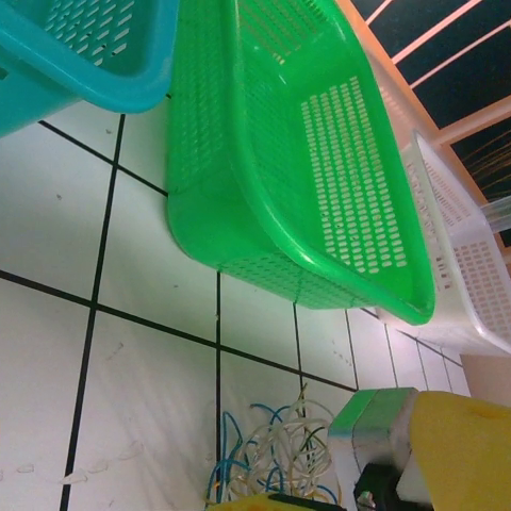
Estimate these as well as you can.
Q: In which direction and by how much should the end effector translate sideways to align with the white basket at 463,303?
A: 26.0 centimeters to the right
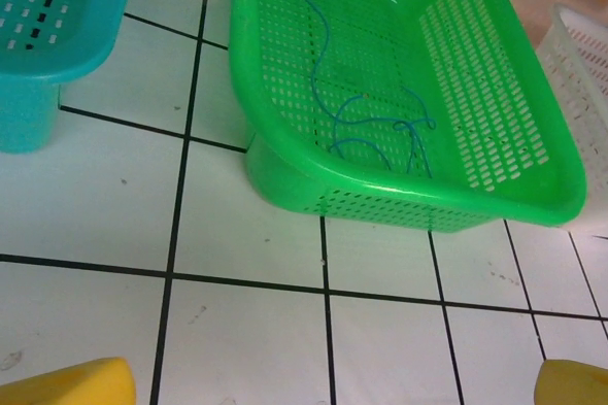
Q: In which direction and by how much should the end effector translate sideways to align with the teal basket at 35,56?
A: 10.2 centimeters to the left
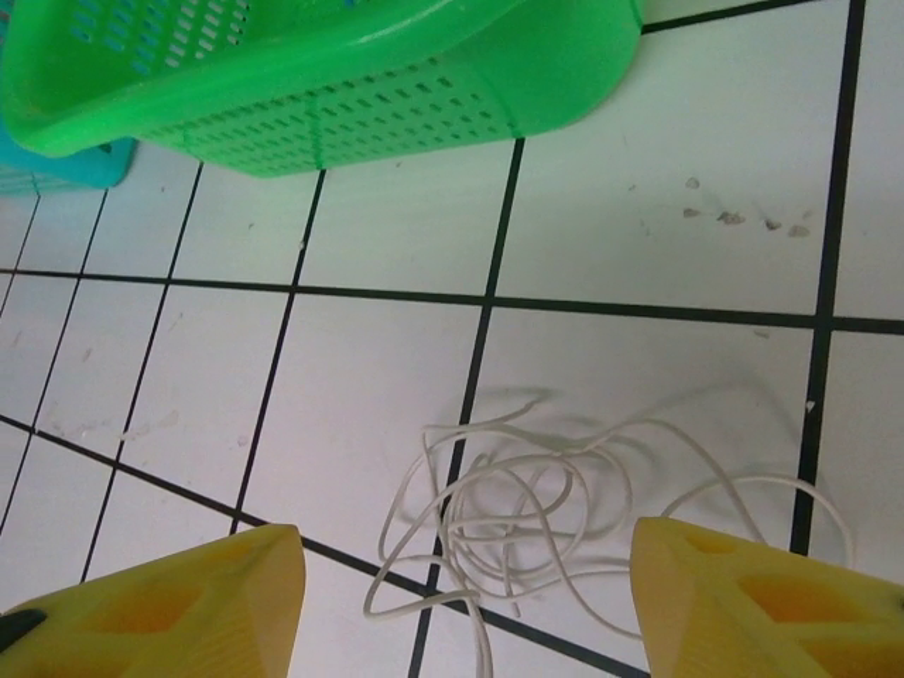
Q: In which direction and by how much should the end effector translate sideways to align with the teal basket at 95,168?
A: 21.9 centimeters to the left
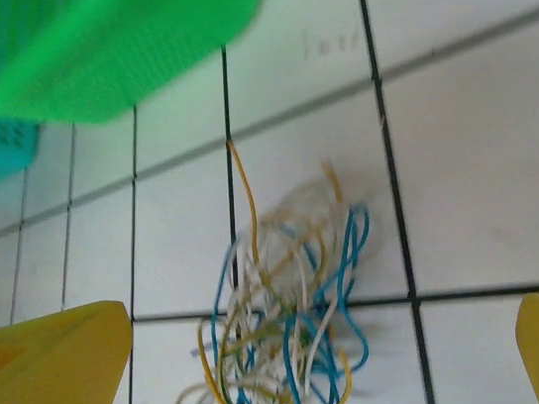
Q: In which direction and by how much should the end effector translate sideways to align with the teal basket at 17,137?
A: 29.5 centimeters to the left
